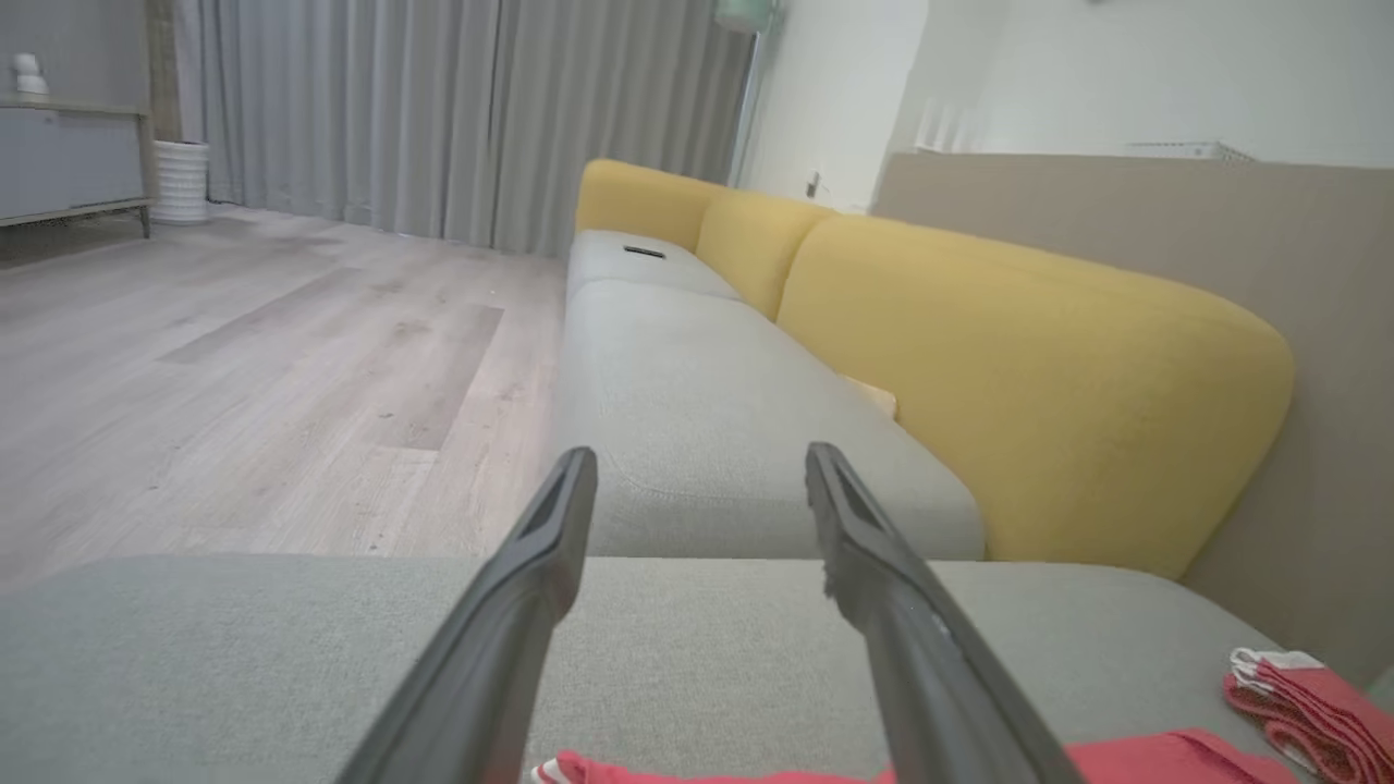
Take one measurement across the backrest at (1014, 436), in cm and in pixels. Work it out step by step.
Real span ~ 46.3 cm
Opposite edges: (988, 546), (1057, 256)
Span in pixels = sqrt((1057 - 988)**2 + (546 - 256)**2) = 298 px
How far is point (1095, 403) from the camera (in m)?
0.666
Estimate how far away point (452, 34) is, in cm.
288.7
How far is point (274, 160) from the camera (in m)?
2.954
